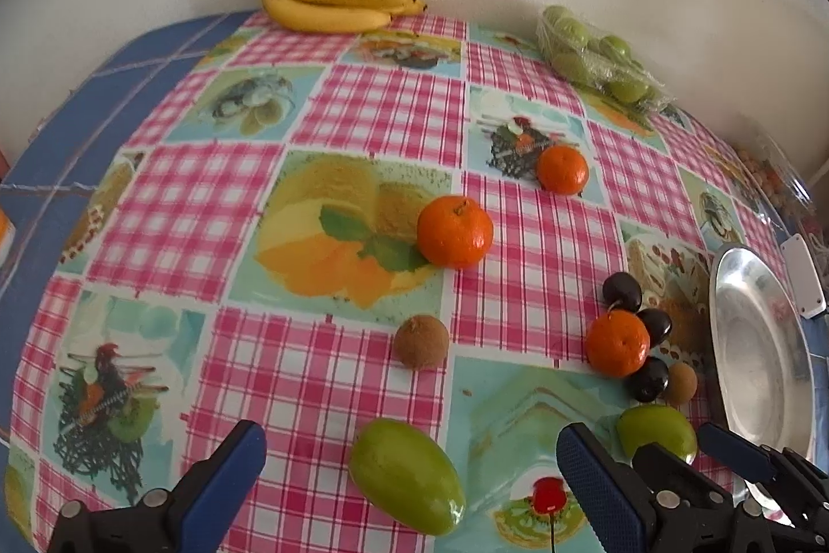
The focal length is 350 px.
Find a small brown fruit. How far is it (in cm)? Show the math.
Location: (423, 339)
Edges: (393, 341), (449, 341)
Apparent size = 449 − 393 = 56 px
True size ≈ 2.5 cm
Depth = focal length × true size ÷ apparent size = 350 × 2.5 ÷ 56 = 15.6 cm
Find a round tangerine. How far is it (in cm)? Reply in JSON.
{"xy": [563, 171], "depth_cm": 20.1}
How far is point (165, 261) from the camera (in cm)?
17.2
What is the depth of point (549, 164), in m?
0.204
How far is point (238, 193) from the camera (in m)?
0.195
